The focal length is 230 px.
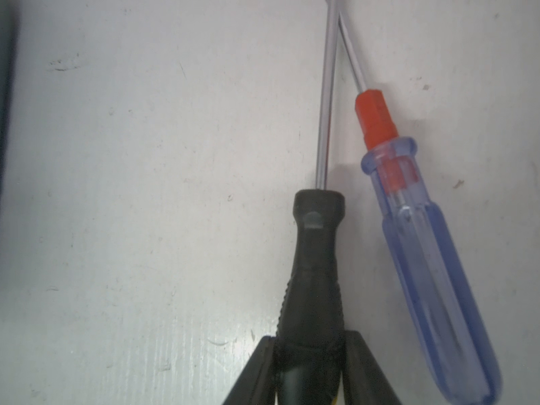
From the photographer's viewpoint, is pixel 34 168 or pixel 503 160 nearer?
pixel 503 160

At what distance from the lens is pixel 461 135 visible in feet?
0.27

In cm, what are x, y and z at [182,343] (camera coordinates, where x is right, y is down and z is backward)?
(-4.6, 7.1, -12.4)

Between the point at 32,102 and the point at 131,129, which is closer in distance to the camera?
the point at 131,129

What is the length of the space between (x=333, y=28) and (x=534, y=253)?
0.392 feet

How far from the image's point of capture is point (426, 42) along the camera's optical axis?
0.09 m

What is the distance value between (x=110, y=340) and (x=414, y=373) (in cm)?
16.3

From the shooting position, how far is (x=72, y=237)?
16.0 centimetres

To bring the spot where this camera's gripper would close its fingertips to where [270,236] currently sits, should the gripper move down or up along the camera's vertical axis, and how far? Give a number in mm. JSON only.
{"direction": "up", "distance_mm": 38}

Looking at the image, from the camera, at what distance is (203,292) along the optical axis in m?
0.12

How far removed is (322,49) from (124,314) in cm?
17.2

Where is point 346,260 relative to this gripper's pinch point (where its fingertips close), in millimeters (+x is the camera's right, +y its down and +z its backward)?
(19, -30, -5)

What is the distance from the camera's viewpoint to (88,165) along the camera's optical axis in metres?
0.16

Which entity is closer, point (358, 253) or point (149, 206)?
point (358, 253)

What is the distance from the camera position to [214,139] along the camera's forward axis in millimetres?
126

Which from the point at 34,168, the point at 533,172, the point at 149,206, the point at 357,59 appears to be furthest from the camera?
the point at 34,168

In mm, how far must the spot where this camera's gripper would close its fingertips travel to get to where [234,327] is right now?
40

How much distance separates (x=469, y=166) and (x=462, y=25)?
0.05 metres

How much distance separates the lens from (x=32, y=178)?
0.18 m

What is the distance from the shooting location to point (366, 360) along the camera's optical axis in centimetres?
6.9

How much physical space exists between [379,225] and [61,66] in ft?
0.75

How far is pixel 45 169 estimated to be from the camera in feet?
0.57

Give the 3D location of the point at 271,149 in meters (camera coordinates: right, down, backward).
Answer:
(0.002, -0.024, -0.113)

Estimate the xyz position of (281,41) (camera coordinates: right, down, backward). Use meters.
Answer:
(0.006, -0.075, -0.116)

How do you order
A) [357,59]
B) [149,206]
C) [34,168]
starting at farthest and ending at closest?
[34,168] > [149,206] > [357,59]

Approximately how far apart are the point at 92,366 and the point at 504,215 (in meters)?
0.23

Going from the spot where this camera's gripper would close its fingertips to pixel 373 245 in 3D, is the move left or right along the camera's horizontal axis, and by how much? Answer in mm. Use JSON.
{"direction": "right", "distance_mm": 30}
